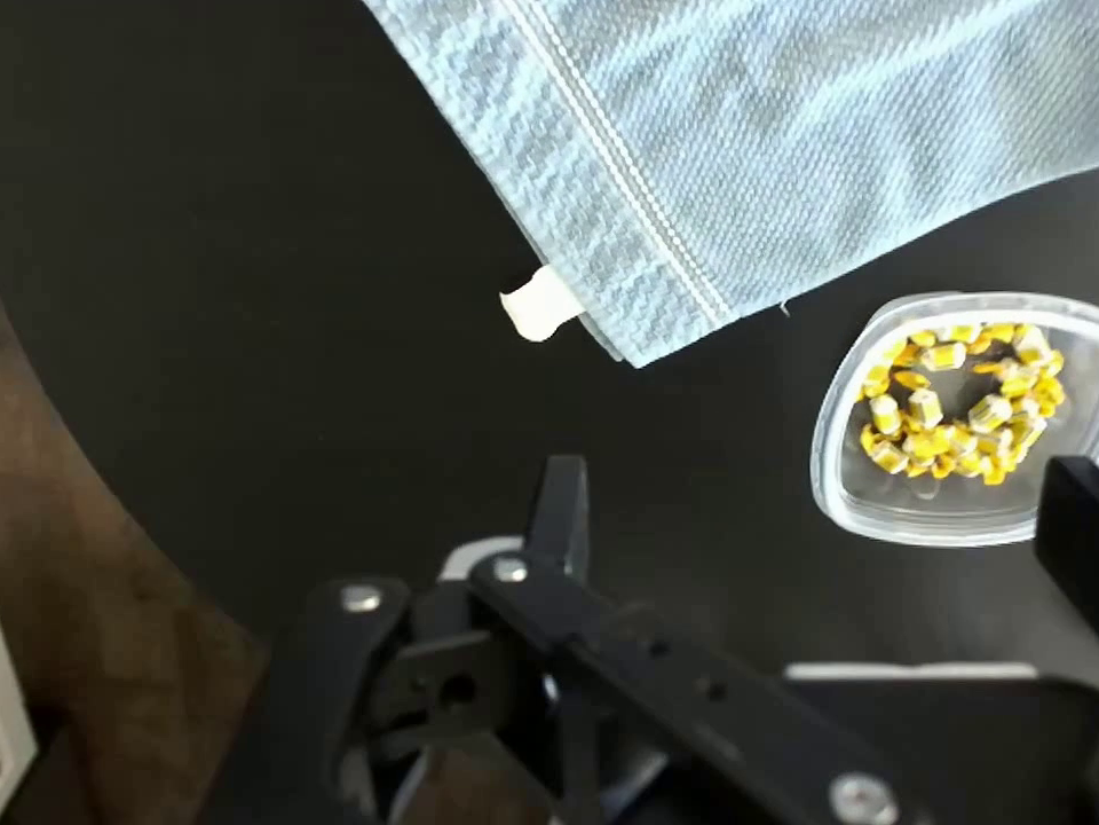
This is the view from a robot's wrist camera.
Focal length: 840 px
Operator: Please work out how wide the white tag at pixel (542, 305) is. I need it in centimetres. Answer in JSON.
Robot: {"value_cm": 3.8}
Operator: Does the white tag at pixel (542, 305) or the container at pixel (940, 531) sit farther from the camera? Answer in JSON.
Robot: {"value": "container"}
